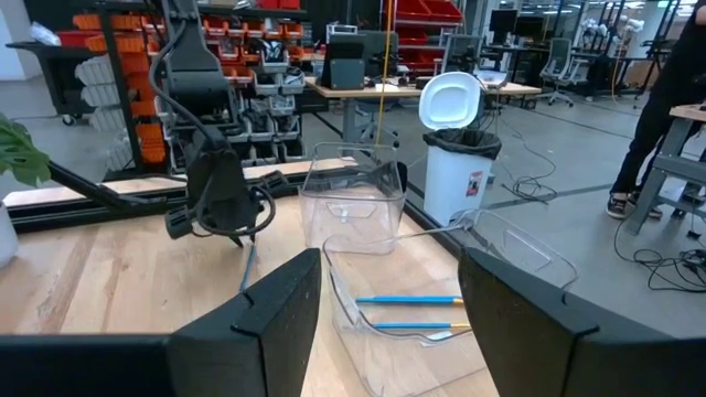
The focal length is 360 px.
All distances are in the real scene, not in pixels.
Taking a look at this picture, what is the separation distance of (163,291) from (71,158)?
3216 millimetres

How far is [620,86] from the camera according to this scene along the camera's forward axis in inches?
226.38

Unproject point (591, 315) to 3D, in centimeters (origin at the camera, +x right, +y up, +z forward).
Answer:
(4.3, -2.1, 6.4)

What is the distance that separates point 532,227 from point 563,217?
1.130ft

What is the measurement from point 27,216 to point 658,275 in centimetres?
265.4

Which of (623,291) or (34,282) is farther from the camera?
(623,291)

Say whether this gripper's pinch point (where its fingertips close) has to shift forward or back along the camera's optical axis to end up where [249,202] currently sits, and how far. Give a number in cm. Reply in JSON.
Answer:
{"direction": "forward", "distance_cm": 37.3}

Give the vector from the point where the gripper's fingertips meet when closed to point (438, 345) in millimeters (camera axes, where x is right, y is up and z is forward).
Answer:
(87, -153, 310)

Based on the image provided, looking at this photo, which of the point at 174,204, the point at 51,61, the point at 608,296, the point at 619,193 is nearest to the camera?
the point at 174,204

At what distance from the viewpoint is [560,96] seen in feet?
17.776

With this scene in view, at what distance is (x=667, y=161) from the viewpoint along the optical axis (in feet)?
6.979

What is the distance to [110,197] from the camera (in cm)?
63.3

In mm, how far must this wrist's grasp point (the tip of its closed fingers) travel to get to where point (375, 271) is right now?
443

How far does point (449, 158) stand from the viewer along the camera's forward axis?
2103 millimetres

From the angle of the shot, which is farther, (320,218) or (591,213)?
(591,213)

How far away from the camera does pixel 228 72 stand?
2177mm

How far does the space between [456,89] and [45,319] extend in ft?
7.409

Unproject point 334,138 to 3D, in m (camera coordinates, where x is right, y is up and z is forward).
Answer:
(-0.211, 0.634, 3.675)

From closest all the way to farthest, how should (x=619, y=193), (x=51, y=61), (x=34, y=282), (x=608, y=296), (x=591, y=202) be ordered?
(x=34, y=282)
(x=608, y=296)
(x=619, y=193)
(x=591, y=202)
(x=51, y=61)

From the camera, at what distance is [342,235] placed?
574 mm

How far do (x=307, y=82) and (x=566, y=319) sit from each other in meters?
2.547

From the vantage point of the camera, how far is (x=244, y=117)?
90.24 inches

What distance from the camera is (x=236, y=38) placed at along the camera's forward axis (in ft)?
6.893

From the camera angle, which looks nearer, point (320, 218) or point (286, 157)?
point (320, 218)

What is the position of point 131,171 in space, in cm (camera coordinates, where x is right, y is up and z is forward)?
(-168.5, 21.6, 267.4)

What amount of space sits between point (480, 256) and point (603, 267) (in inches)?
93.95

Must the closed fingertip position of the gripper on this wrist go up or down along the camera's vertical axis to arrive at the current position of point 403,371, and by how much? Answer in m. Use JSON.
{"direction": "down", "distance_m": 0.167}
